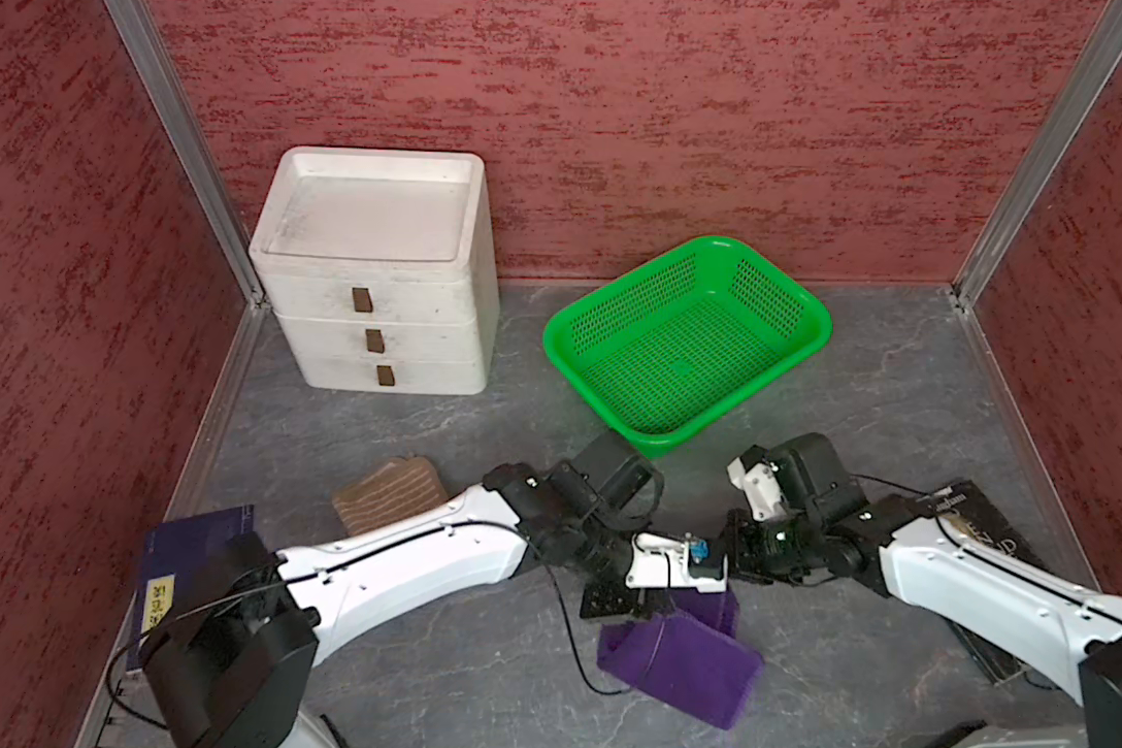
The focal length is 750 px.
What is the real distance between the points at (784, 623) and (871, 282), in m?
0.637
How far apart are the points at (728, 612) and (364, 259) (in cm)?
60.9
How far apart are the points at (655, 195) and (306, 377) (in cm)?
58.2
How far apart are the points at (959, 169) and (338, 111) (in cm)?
89.6
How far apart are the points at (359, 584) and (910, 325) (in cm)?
99.7
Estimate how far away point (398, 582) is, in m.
0.493
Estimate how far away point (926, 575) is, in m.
0.584
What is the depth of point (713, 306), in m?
1.200
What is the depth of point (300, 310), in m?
0.966
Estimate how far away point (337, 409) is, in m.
1.081
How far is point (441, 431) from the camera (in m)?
1.050
